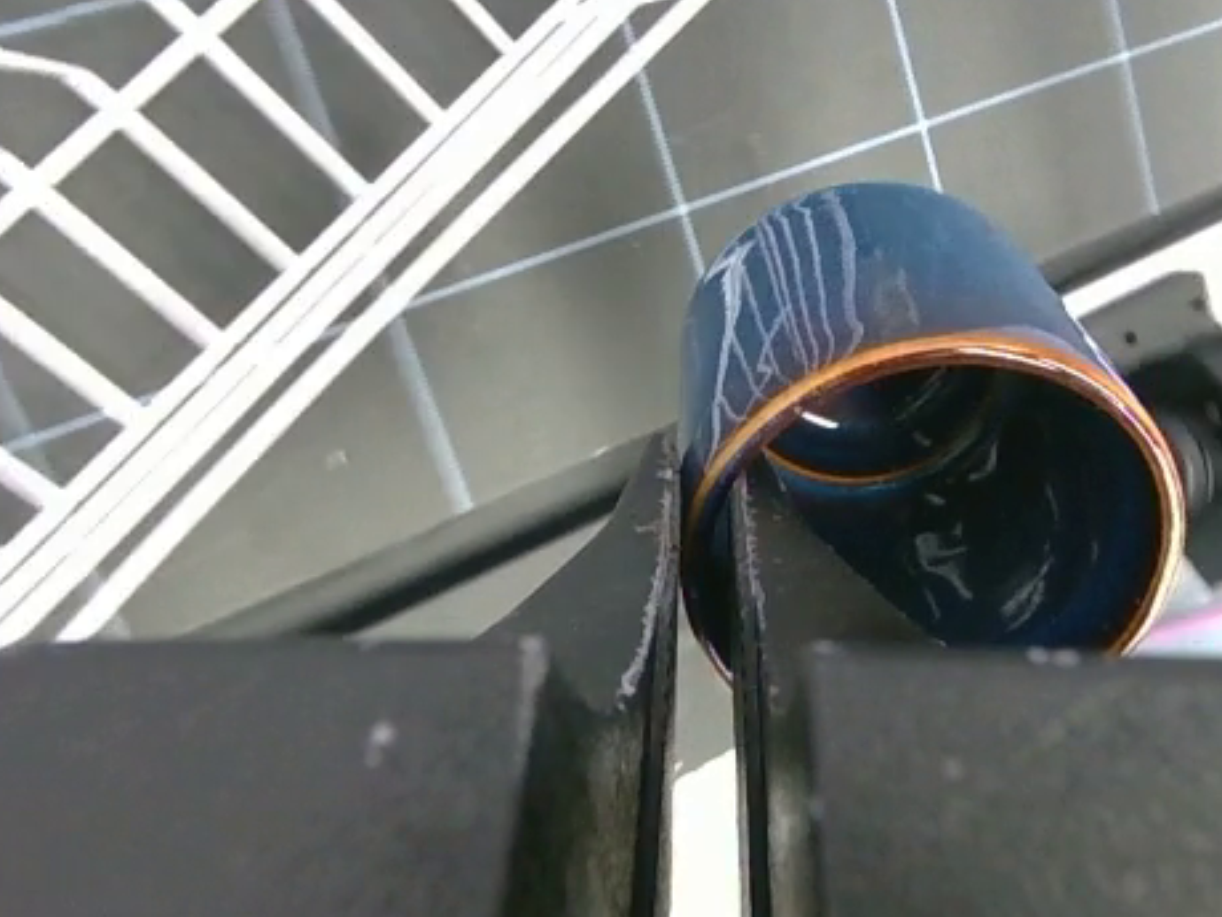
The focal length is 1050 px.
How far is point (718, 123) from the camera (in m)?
0.369
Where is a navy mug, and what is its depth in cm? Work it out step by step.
Position in the image: (875, 344)
Opposite edges: (681, 435), (1142, 407)
Span in the image = √((1142 − 681)² + (435 − 407)²) = 462 px
Physical span ≈ 5.6 cm
Depth = focal length × physical span ÷ span in the image = 1050 × 5.6 ÷ 462 = 12.7 cm
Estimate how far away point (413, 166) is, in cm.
32.9
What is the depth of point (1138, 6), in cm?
43.8
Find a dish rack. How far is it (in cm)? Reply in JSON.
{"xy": [102, 527], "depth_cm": 30.5}
